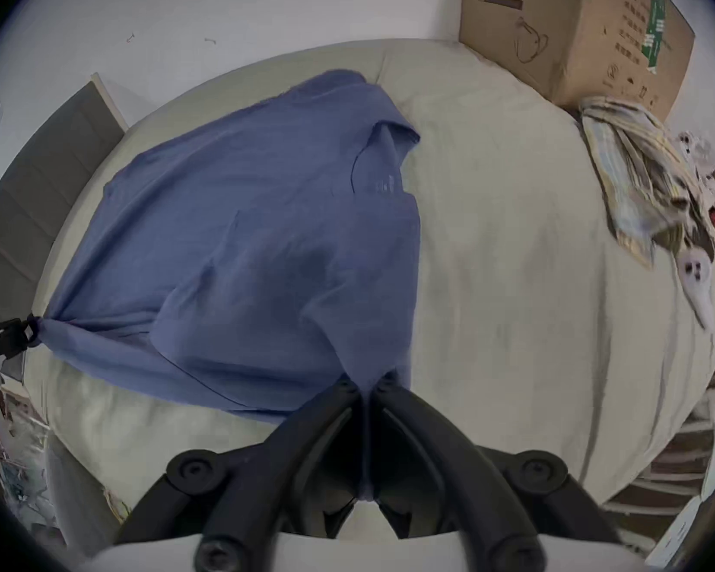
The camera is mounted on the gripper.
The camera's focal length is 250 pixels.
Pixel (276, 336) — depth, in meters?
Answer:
0.163 meters
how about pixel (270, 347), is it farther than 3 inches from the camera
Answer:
Yes
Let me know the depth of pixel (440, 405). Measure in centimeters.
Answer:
13.5 centimeters
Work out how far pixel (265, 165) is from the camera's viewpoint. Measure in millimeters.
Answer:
242 millimeters
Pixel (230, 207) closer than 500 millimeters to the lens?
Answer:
Yes
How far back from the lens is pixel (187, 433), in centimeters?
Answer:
15.1 centimeters
